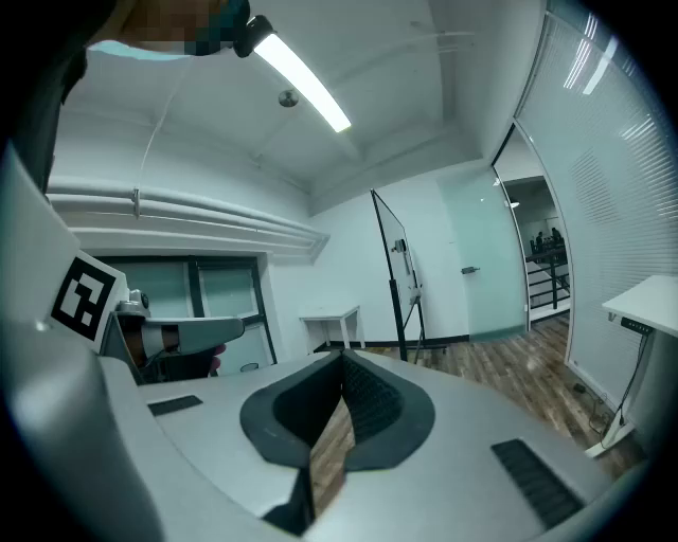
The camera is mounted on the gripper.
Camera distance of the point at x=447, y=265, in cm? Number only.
195

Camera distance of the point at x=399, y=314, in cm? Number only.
87

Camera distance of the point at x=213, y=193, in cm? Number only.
152

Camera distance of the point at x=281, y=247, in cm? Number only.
241

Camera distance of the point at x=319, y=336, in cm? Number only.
280

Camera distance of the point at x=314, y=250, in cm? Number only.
306

